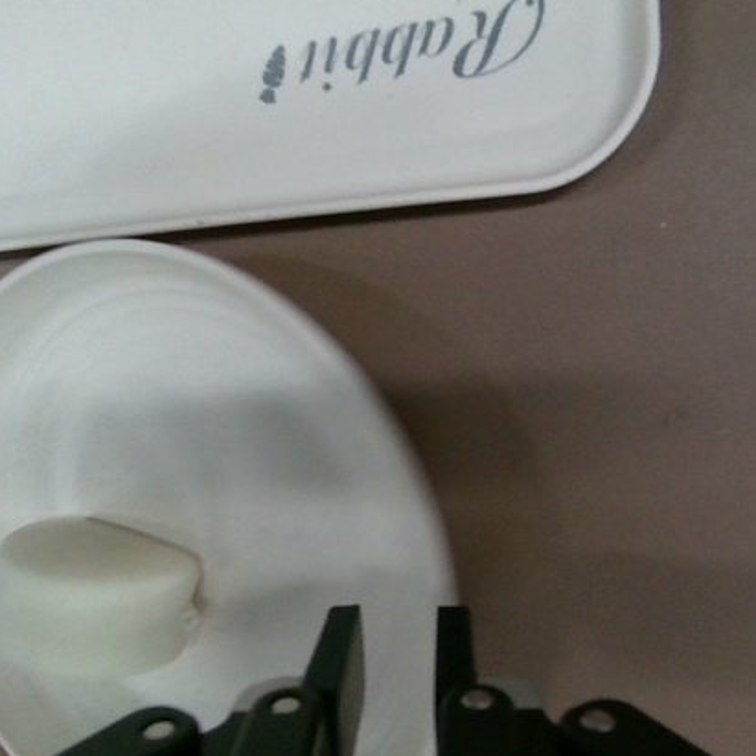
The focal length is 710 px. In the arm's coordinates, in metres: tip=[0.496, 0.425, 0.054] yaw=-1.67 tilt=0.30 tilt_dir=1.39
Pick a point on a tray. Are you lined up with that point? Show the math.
Tray: at (54, 94)
Where the gripper would land: (447, 583)
Gap right in the picture ≈ -0.138 m
Gap up in the picture ≈ 0.152 m
Picture right, in the arm's axes = (cos(yaw), sin(yaw)) = (cos(-1.67), sin(-1.67)) = (-0.099, -0.995)
Picture up, in the arm's axes = (-sin(yaw), cos(yaw)) = (0.995, -0.099)
Move = gap right × picture right + gap up × picture up = -0.138 × (-0.099, -0.995) + 0.152 × (0.995, -0.099) = (0.165, 0.122) m
New position = tip + move = (0.496, 0.425) + (0.165, 0.122) = (0.661, 0.547) m
Distance to move = √(0.165² + 0.122²) = 0.205 m
Lined up (within 0.02 m)? 0.205 ≥ 0.02, so no
